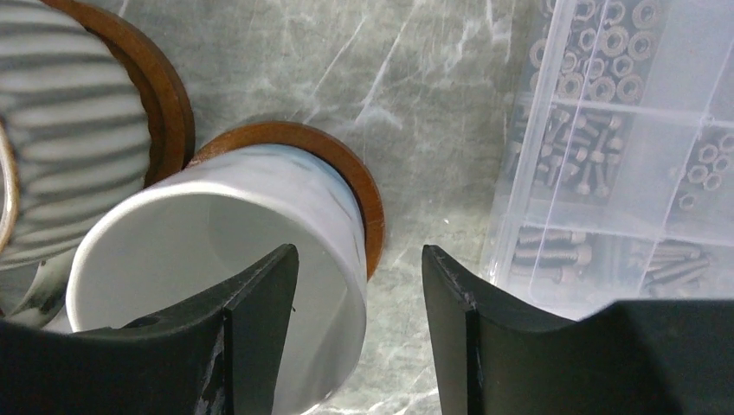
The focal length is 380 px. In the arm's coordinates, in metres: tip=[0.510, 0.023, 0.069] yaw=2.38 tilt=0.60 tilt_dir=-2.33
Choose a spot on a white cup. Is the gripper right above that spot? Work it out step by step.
White cup: at (216, 259)
Going straight down, the gripper lands at: (359, 252)
Offset right in the image ≈ -0.074 m
Offset up in the image ≈ -0.019 m
Image right, in the arm's axes = (cos(yaw), sin(yaw)) = (cos(2.38), sin(2.38)) = (-0.724, 0.690)
Image up, in the arm's axes = (-sin(yaw), cos(yaw)) = (-0.690, -0.724)
Move = offset right * image right + offset up * image up = -0.074 * (-0.724, 0.690) + (-0.019) * (-0.690, -0.724) = (0.067, -0.037) m
Target = tip + move = (0.510, 0.023) + (0.067, -0.037) = (0.577, -0.014) m
Length of the move = sqrt(0.067^2 + (-0.037)^2) = 0.077 m
Lined up (within 0.02 m)? 0.077 >= 0.02, so no
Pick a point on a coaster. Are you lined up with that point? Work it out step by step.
Coaster: at (345, 173)
Going straight down, the gripper lands at: (359, 252)
Offset right in the image ≈ -0.009 m
Offset up in the image ≈ 0.024 m
Image right, in the arm's axes = (cos(yaw), sin(yaw)) = (cos(2.38), sin(2.38)) = (-0.724, 0.690)
Image up, in the arm's axes = (-sin(yaw), cos(yaw)) = (-0.690, -0.724)
Move = offset right * image right + offset up * image up = -0.009 * (-0.724, 0.690) + 0.024 * (-0.690, -0.724) = (-0.010, -0.024) m
Target = tip + move = (0.510, 0.023) + (-0.010, -0.024) = (0.500, -0.001) m
Length of the move = sqrt((-0.010)^2 + (-0.024)^2) = 0.026 m
Lined up (within 0.02 m)? 0.026 >= 0.02, so no
